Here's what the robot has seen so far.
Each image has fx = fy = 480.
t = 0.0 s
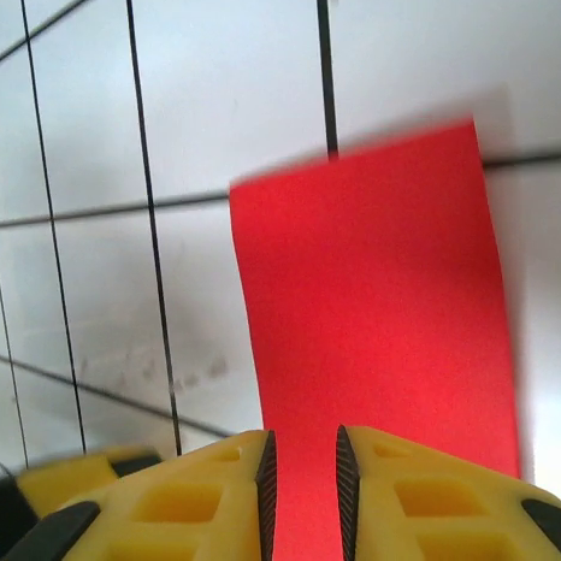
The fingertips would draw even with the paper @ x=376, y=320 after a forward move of 5.9cm.
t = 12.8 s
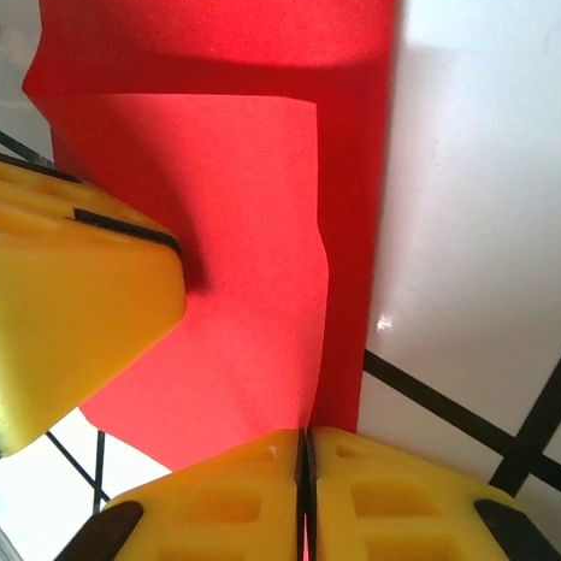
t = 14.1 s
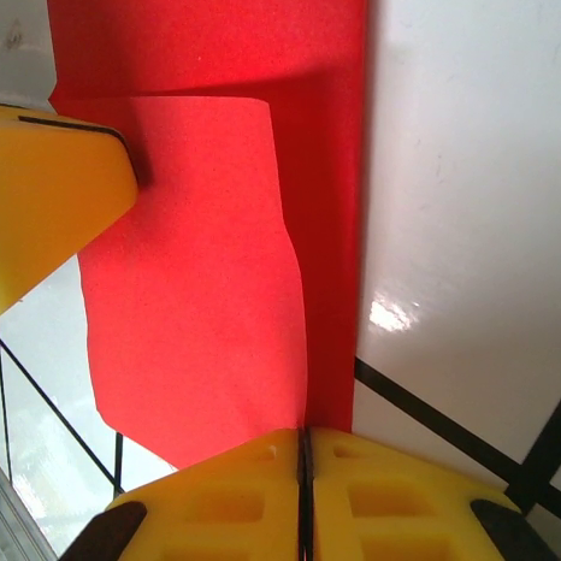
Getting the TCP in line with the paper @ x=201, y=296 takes 2.3cm left and 2.2cm up.
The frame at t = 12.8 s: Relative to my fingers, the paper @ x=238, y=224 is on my left.
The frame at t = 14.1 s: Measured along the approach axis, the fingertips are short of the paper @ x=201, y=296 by 2.3cm.
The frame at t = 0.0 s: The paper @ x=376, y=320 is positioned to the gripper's right.
